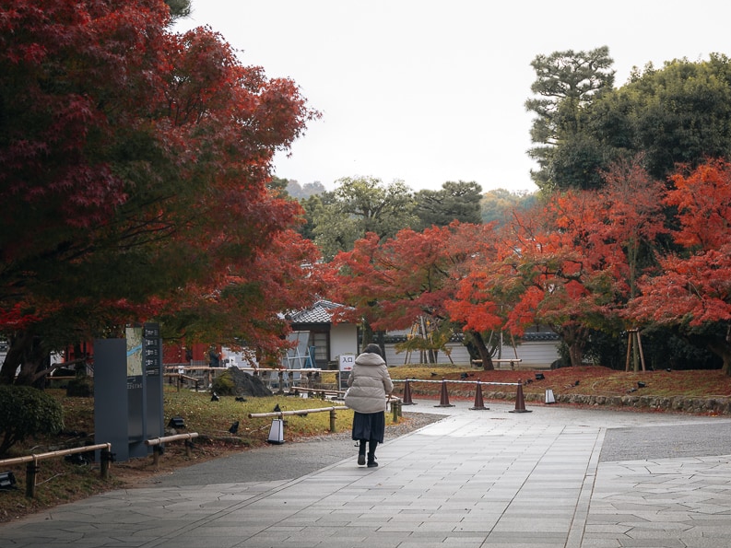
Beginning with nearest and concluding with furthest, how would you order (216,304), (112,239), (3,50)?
(3,50) → (112,239) → (216,304)

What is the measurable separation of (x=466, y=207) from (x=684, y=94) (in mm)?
21714

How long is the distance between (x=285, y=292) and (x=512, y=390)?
618 inches

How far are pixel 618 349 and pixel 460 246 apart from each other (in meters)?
7.13

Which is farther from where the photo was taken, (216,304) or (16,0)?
(216,304)

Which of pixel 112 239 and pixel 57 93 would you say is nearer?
pixel 57 93

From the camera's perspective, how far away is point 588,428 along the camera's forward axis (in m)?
18.5

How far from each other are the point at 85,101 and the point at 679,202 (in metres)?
20.0

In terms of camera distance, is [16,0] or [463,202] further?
[463,202]

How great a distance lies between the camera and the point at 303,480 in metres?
11.5

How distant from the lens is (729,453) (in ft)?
42.7

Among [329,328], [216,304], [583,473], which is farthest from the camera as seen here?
[329,328]

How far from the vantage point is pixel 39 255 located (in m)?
8.71

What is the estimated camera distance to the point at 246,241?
997cm

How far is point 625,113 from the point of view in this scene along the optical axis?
103 feet

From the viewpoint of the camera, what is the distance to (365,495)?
33.4 feet

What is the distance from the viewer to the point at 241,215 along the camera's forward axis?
948cm

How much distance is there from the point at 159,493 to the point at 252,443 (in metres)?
4.73

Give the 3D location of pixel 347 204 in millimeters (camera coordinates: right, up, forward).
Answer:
(-889, 3576, 46996)

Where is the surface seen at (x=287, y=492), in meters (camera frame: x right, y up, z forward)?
(-0.89, -2.50, 10.56)

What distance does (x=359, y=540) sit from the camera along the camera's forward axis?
25.5 feet

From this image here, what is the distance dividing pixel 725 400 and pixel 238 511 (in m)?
16.3

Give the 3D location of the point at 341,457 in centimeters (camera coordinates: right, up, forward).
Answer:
(-35, -276, 1380)
